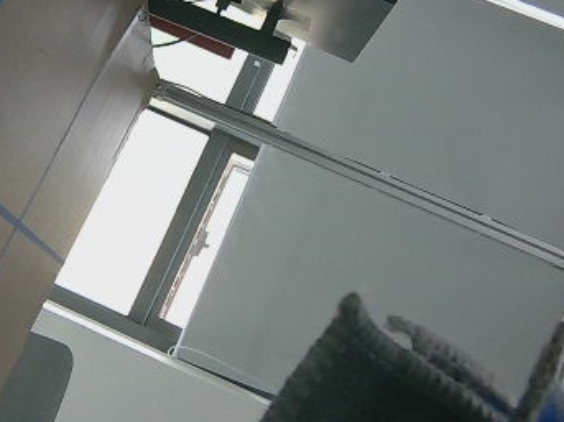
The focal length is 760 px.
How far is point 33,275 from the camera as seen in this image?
1.23 m

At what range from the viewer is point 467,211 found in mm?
1524

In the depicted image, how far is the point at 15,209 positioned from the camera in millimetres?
984

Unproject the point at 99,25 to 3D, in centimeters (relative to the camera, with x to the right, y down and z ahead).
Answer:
(-24.2, -24.7, 98.8)

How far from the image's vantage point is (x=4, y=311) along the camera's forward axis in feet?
3.77

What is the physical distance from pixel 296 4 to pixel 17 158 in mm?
489

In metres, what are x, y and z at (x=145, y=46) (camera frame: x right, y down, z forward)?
(-0.234, -0.283, 1.287)

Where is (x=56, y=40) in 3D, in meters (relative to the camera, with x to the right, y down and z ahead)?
(-0.259, -0.196, 0.852)

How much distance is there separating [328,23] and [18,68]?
54.9 cm

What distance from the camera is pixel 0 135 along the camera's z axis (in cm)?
81.6

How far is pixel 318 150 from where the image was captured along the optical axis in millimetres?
1518

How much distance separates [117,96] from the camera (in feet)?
4.13

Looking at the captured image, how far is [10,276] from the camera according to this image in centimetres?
109.9

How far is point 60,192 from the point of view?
45.67 inches
